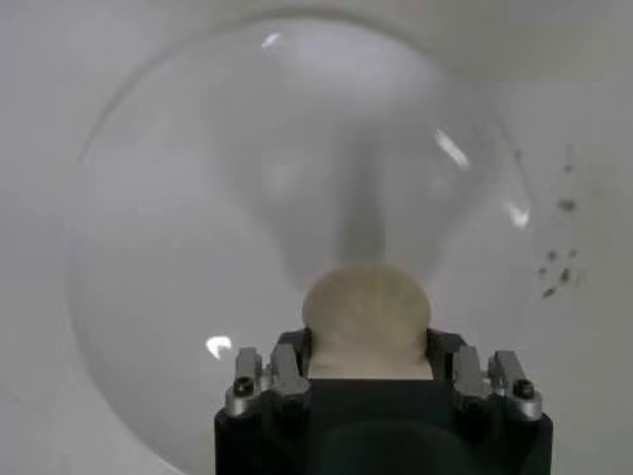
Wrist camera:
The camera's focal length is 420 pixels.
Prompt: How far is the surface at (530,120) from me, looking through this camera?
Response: 31.4 centimetres

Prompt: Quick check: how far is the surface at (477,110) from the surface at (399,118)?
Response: 5.6 centimetres

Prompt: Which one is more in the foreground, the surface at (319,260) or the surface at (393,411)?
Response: the surface at (393,411)

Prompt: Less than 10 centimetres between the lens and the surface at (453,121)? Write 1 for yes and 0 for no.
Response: 0

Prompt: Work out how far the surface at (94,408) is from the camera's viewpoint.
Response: 29.7 centimetres

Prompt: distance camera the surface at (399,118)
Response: 29.4 centimetres

